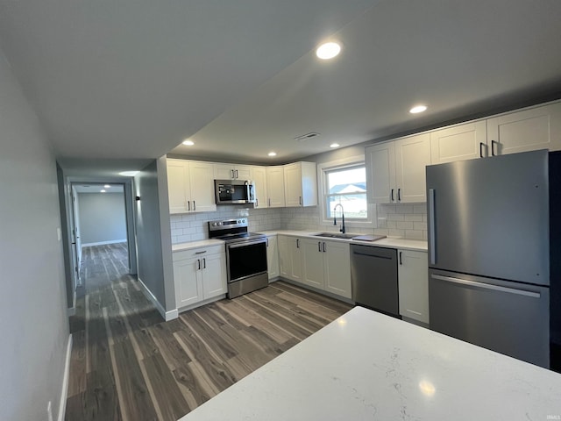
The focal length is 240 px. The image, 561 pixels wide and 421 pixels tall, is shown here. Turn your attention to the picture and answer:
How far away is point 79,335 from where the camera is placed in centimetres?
286

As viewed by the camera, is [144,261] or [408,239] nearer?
[408,239]

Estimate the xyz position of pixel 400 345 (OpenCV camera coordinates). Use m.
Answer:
(0.47, 0.53, 0.93)

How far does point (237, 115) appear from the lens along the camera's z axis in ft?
7.64

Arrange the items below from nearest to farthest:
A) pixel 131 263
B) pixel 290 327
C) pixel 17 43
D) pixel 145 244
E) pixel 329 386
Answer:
pixel 329 386 → pixel 17 43 → pixel 290 327 → pixel 145 244 → pixel 131 263

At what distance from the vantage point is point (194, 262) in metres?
3.40

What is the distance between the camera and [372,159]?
325 centimetres

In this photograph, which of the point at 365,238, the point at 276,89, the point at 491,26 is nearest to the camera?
the point at 491,26

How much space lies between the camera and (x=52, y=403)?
144cm

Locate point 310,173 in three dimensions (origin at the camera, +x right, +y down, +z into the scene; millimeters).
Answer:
(561, -692, 4383)

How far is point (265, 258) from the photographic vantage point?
13.7ft

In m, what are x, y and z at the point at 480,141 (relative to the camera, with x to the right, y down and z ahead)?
(2.01, -0.69, 2.37)

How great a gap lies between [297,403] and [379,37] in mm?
1713

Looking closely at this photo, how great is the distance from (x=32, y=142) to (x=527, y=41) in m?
2.99

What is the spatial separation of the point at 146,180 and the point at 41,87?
2.50 metres

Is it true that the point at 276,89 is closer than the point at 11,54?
No

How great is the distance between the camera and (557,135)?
1976mm

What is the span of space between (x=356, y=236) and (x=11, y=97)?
3.60 metres

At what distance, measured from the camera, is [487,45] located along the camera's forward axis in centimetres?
140

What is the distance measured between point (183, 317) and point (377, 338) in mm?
2974

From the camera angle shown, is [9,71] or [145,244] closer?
[9,71]

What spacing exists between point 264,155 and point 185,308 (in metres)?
2.83

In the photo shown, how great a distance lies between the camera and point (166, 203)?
3.12 metres
